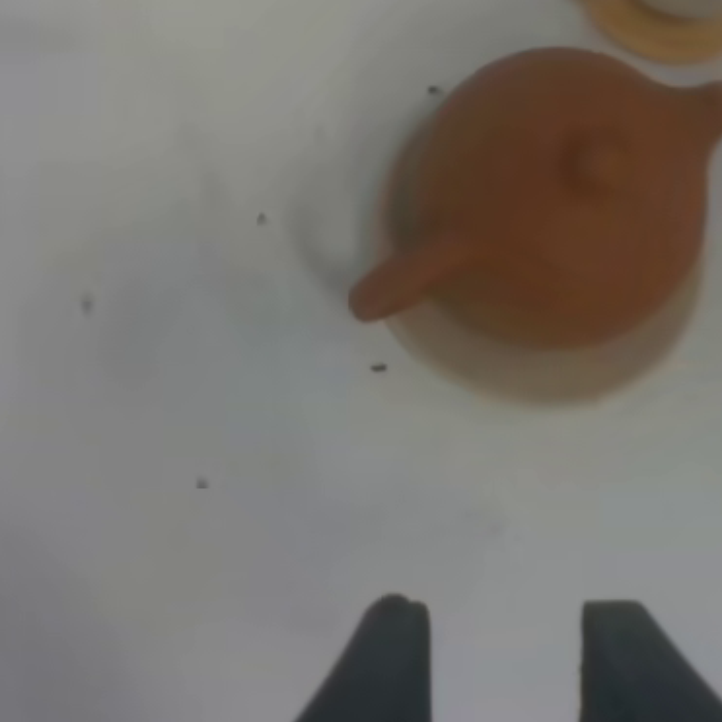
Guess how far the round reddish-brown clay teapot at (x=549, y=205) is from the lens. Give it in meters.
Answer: 0.325 m
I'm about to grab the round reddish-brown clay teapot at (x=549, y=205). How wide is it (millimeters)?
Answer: 89 mm
